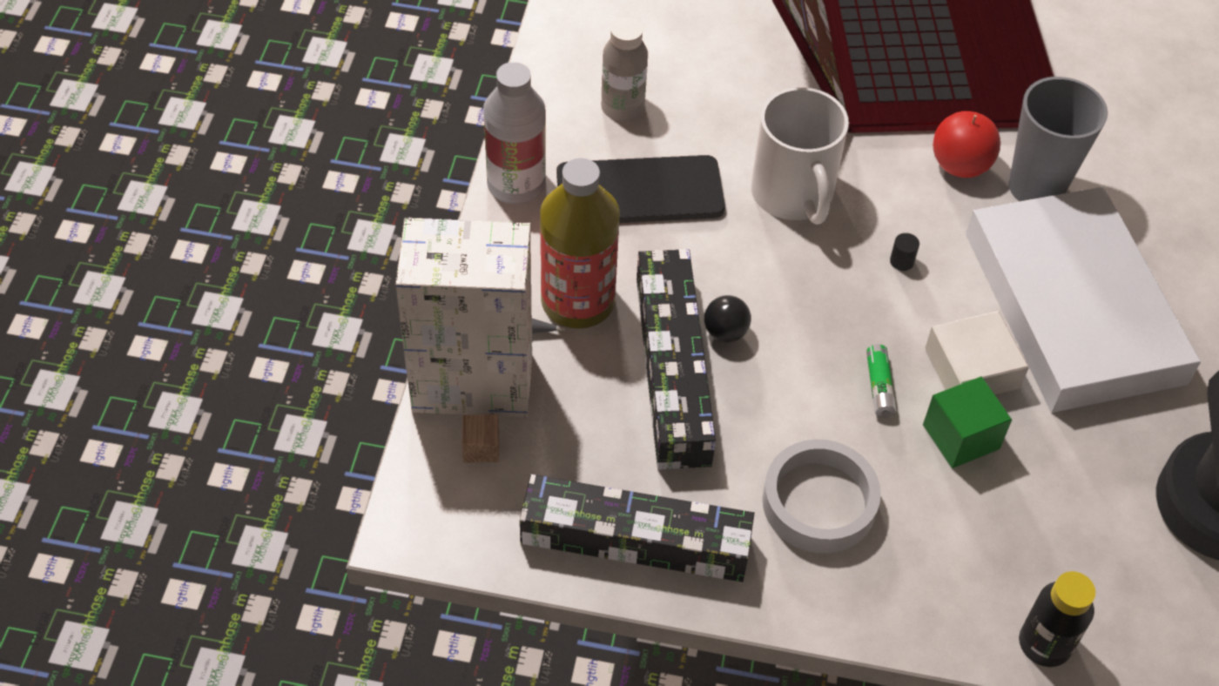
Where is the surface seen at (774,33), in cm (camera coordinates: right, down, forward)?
(16.8, -31.5, 169.8)

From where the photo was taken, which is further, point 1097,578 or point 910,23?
point 910,23

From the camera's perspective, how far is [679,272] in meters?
1.462

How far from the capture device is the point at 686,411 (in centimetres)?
137.8

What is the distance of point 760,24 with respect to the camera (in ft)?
5.593

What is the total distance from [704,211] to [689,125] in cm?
11.5

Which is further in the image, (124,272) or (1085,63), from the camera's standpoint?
(124,272)

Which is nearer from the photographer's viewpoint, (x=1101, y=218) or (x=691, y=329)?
(x=691, y=329)

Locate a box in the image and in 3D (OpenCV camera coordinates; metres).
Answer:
(675, 360), at (0.055, 0.015, 1.407)

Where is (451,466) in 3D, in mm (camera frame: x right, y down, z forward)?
(-132, 103, 1390)

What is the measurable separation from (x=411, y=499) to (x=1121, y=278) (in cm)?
65.3

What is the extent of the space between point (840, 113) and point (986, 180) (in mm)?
178

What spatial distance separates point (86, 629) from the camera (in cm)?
224.0

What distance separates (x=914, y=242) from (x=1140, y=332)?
8.31 inches

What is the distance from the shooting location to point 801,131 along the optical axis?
5.136 ft

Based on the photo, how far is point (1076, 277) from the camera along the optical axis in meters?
1.479

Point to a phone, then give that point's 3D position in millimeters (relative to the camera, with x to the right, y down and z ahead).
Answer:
(662,187), at (49, -146, 1563)

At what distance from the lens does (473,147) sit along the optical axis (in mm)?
2762

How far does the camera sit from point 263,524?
234.1 centimetres
